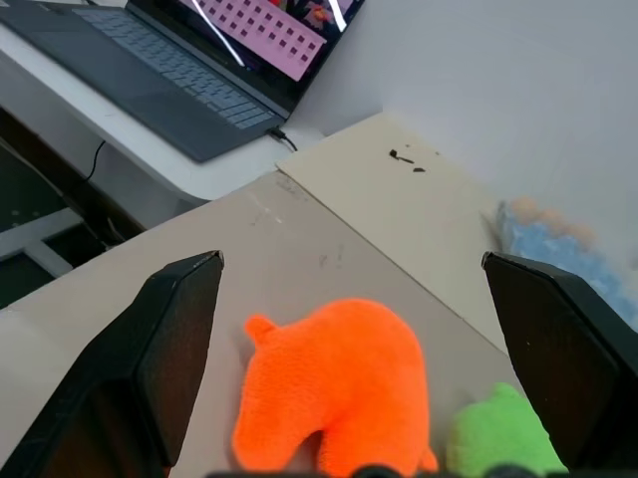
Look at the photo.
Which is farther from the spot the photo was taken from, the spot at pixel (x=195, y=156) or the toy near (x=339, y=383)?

spot at pixel (x=195, y=156)

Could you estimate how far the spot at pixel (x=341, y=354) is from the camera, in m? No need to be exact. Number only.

0.19

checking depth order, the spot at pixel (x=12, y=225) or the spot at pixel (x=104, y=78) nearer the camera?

spot at pixel (x=104, y=78)

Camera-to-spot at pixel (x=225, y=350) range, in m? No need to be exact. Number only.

0.20

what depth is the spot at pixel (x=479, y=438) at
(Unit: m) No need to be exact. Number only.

0.20

